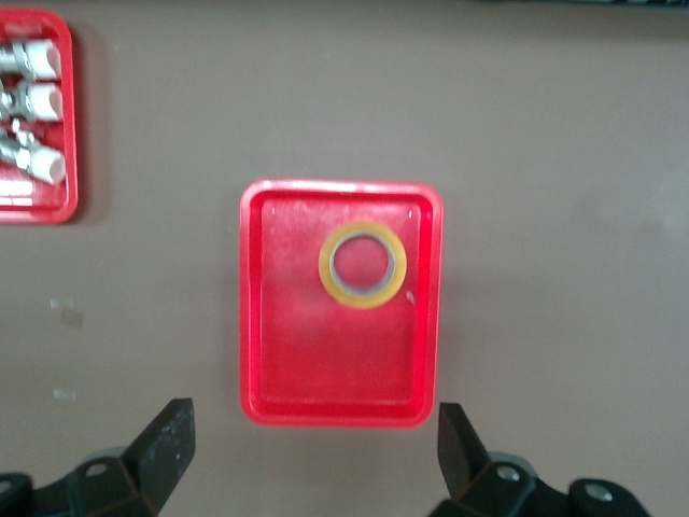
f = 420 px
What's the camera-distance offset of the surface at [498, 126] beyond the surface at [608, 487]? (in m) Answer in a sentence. The gap is 0.465 meters.
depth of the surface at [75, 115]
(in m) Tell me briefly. Somewhere near 0.544 meters.
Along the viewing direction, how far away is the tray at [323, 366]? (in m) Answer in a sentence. It's roughly 0.590 meters from the lens.
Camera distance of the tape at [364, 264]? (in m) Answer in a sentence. Its depth is about 0.577 meters.
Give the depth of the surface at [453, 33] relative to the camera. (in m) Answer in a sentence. The camera is 0.549 meters from the surface at [453, 33].
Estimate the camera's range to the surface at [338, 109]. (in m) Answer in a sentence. I'd estimate 0.557 meters.
